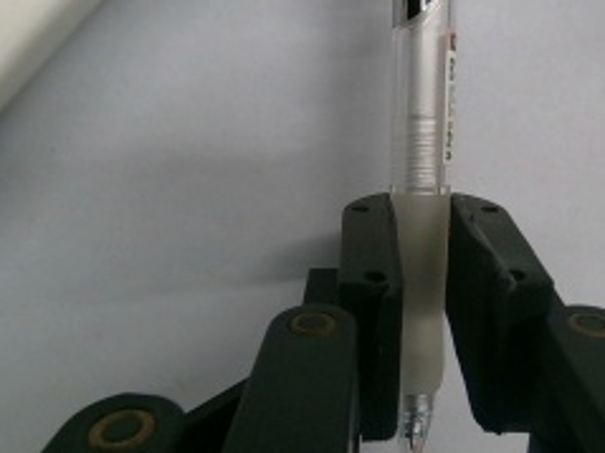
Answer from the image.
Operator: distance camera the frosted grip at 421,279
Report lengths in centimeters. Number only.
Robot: 8.9
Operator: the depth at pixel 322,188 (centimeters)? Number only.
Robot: 11.7
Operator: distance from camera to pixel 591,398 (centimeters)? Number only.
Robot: 5.6
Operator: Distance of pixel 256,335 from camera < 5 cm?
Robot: No.
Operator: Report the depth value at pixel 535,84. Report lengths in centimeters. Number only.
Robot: 12.9
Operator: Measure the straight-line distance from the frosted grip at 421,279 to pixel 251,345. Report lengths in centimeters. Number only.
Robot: 4.3
